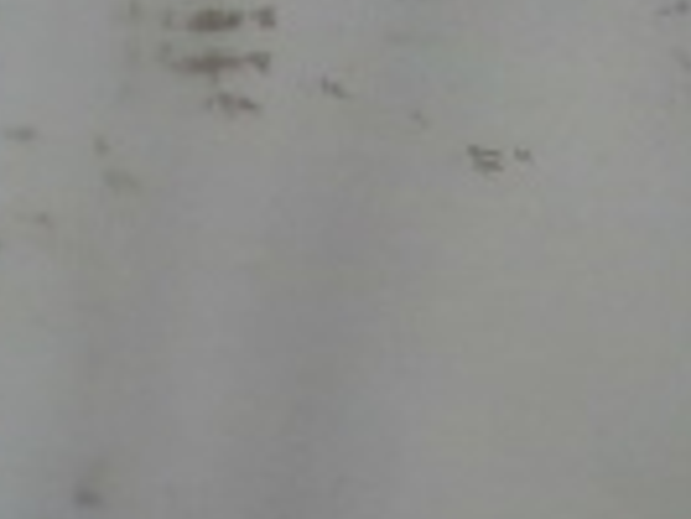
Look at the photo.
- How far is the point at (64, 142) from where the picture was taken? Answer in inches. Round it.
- Around 12 in
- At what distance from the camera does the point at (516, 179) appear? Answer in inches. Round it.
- Around 12 in
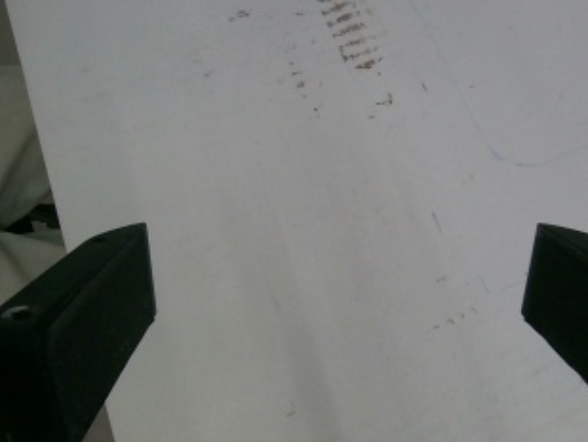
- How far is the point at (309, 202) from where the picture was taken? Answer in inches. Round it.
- Around 11 in
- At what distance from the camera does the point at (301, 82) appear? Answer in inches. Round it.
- Around 12 in
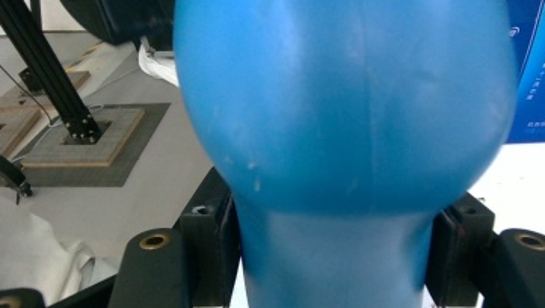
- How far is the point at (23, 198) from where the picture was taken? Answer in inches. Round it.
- Around 53 in
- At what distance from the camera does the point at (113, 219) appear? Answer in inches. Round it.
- Around 47 in
